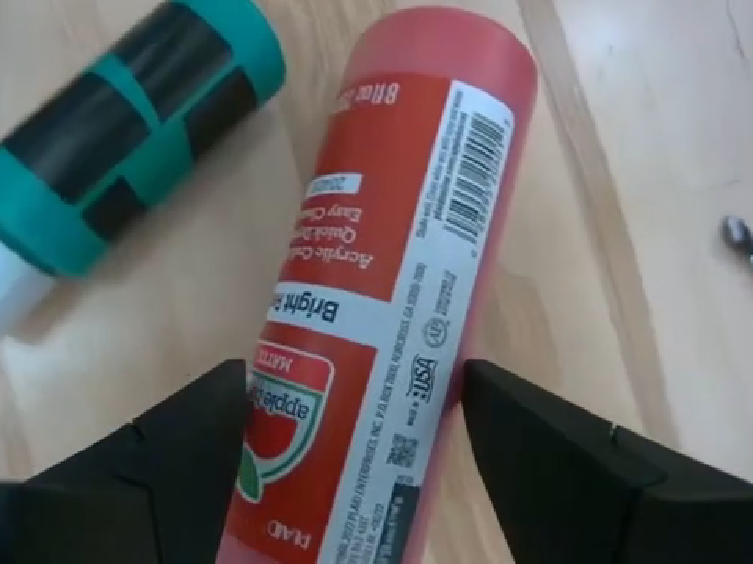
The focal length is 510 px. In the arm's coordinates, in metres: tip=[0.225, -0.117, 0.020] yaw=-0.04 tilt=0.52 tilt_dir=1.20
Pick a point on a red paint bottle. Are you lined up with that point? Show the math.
Red paint bottle: pixel (394, 267)
Where the gripper would land: (365, 375)
Gap right in the picture ≈ 0.001 m
Gap up in the picture ≈ 0.021 m
Picture right, in the arm's axes = (cos(yaw), sin(yaw)) = (cos(-0.04), sin(-0.04)) = (0.999, -0.040)
Picture up, in the arm's axes = (-sin(yaw), cos(yaw)) = (0.040, 0.999)
Move = gap right × picture right + gap up × picture up = 0.001 × (0.999, -0.040) + 0.021 × (0.040, 0.999) = (0.002, 0.021) m
Goal = tip + move = (0.225, -0.117) + (0.002, 0.021) = (0.227, -0.096) m
Length of the move = √(0.002² + 0.021²) = 0.021 m
Lined up (within 0.02 m)? 0.021 ≥ 0.02, so no
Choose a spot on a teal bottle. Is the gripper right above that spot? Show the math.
Teal bottle: pixel (98, 157)
Where the gripper would land: (365, 375)
Gap right in the picture ≈ -0.057 m
Gap up in the picture ≈ 0.046 m
Picture right, in the arm's axes = (cos(yaw), sin(yaw)) = (cos(-0.04), sin(-0.04)) = (0.999, -0.040)
Picture up, in the arm's axes = (-sin(yaw), cos(yaw)) = (0.040, 0.999)
Move = gap right × picture right + gap up × picture up = -0.057 × (0.999, -0.040) + 0.046 × (0.040, 0.999) = (-0.055, 0.048) m
Goal = tip + move = (0.225, -0.117) + (-0.055, 0.048) = (0.170, -0.069) m
Length of the move = √((-0.055)² + 0.048²) = 0.073 m
Lined up (within 0.02 m)? 0.073 ≥ 0.02, so no
